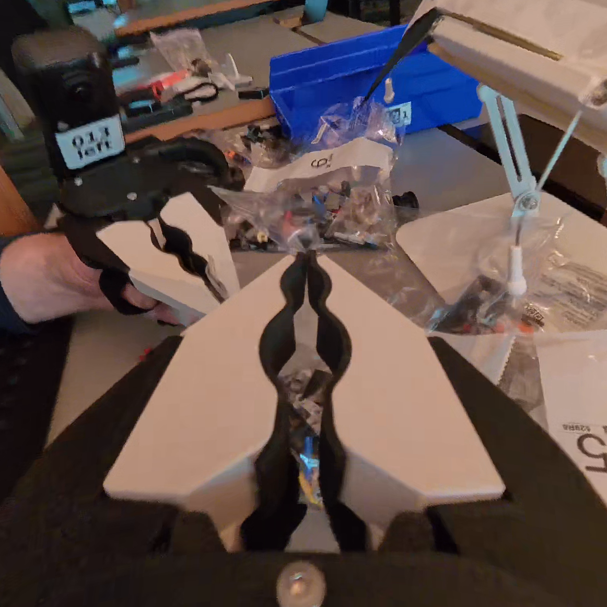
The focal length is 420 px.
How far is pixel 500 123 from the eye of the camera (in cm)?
34.4

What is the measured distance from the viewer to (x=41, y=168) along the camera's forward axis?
3.12 meters

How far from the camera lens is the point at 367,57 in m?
0.71

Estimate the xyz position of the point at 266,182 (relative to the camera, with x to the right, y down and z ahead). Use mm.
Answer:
(-46, -148, 508)

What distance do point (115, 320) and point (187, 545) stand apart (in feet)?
1.27

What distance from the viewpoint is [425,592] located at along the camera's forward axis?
5.0cm

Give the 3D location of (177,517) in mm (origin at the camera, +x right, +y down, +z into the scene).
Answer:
(-18, 30, 61)

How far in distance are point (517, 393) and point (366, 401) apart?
0.20 metres

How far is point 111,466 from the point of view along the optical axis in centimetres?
6.7

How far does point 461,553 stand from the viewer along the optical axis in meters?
0.06

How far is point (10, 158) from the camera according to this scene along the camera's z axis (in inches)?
137.32

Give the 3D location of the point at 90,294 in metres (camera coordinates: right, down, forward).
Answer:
(-0.177, -0.008, 0.349)

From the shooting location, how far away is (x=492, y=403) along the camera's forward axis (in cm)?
7.9

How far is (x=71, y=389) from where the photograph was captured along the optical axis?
1.143 feet
